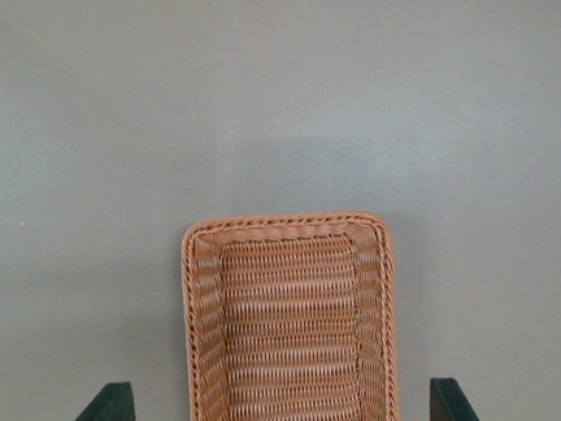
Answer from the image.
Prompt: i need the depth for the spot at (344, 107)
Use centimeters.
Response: 63.9

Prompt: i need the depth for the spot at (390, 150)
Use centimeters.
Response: 63.8

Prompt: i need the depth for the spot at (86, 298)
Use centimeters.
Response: 66.1

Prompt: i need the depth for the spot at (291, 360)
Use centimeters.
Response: 65.1

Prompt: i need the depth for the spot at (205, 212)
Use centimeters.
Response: 65.1

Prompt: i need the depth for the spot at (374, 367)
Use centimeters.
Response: 61.8

